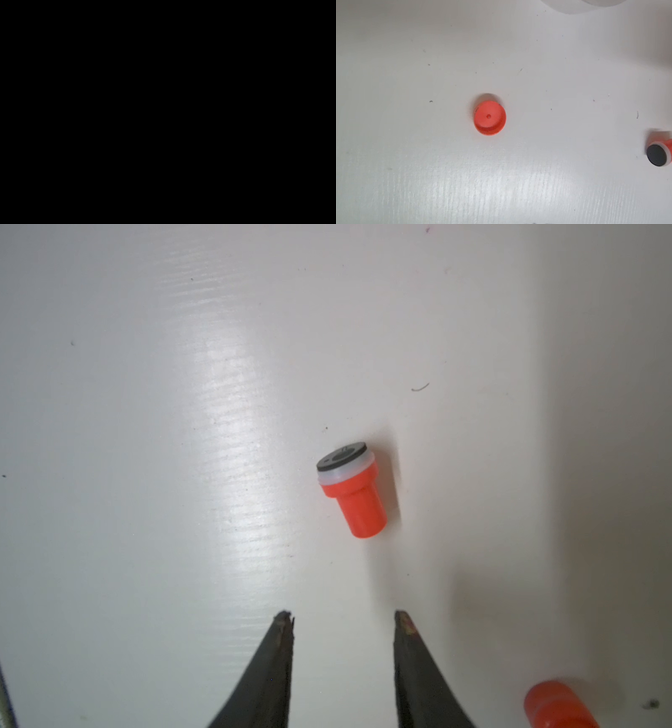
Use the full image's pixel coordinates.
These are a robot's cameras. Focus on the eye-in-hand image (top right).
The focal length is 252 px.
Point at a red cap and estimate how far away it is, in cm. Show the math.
Pixel: (490, 116)
Endpoints: (489, 100), (489, 135)
Size in the image = 135 - 100 = 35 px
Physical size: about 2.7 cm
Distance = focal length * physical size / size in the image = 252 * 2.7 / 35 = 19.4 cm
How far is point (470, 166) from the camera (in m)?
0.209
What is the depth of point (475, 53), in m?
0.197
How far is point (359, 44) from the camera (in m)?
0.167
